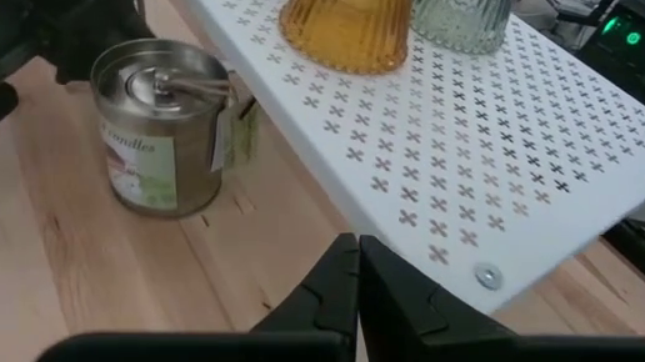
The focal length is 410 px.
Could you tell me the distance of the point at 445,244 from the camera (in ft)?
0.468

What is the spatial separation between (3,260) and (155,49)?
0.497 ft

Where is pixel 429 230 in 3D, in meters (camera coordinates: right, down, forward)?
(0.038, 0.018, 0.145)

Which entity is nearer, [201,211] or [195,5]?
[195,5]

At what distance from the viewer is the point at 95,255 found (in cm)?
24.6

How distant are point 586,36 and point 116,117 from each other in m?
3.332

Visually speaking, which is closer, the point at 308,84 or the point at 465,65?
the point at 308,84

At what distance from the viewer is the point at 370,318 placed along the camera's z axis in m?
0.085

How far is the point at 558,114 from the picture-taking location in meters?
0.220

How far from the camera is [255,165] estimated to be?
1.074ft

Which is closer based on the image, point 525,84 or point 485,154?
point 485,154

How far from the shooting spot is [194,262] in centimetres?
25.8

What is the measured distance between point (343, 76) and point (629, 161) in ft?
0.484

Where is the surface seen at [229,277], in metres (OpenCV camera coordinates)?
(-0.059, 0.061, 0.257)

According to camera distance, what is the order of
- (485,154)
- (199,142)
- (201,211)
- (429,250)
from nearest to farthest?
(429,250)
(485,154)
(199,142)
(201,211)

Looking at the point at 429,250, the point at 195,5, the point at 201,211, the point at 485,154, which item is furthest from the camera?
the point at 201,211

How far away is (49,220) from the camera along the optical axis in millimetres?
254

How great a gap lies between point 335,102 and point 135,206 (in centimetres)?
16.5

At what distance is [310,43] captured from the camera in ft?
0.644

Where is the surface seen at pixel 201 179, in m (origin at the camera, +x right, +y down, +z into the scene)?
(-0.079, -0.001, 0.267)

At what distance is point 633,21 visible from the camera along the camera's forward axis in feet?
7.255

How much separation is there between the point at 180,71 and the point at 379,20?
4.93 inches

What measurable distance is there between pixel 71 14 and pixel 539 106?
0.265 metres
